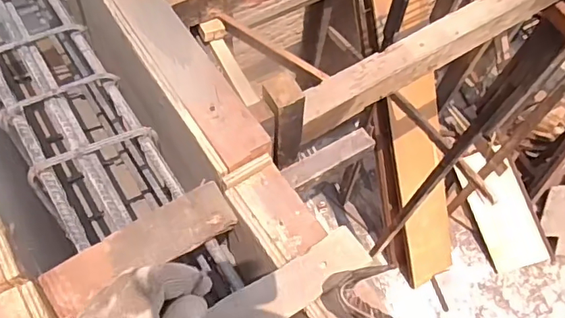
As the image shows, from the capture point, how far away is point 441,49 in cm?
121.7

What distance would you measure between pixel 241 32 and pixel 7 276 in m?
0.952

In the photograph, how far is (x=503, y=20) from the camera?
1304 millimetres

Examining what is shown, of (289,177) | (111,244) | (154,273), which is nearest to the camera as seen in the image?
(154,273)

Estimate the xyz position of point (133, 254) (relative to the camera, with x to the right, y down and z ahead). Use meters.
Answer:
(-0.152, 0.097, 0.505)

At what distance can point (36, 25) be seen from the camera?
3.476 ft

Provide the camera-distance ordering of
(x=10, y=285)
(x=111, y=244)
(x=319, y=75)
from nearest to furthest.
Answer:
(x=10, y=285)
(x=111, y=244)
(x=319, y=75)

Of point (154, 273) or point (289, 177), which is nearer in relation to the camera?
point (154, 273)

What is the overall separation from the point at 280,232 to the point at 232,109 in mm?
156

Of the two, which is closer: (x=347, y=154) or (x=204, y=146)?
(x=204, y=146)

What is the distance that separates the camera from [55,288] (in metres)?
0.483

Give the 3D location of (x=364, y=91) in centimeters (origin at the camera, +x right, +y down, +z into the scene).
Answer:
(18.5, -15.3, 113.1)

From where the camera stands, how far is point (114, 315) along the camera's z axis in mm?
312

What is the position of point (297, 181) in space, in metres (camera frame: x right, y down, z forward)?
(0.029, 0.044, 0.988)

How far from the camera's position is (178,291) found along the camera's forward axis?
0.345 m

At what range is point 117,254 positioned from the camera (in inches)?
19.87

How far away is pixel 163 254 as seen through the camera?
508mm

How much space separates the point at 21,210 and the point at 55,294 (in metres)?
0.175

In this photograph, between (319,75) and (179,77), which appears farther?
(319,75)

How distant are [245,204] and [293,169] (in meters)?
0.482

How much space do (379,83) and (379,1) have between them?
70.69 inches

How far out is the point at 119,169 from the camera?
952 mm

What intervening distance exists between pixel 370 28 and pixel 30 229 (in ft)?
8.317
